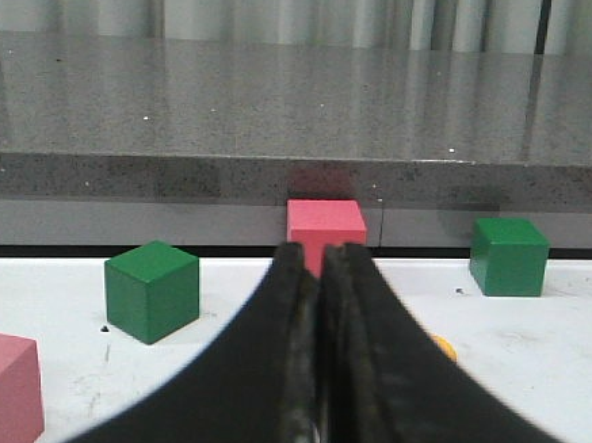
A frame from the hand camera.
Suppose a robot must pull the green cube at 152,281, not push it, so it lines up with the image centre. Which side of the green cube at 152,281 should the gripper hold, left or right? right
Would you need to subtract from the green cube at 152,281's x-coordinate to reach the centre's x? no
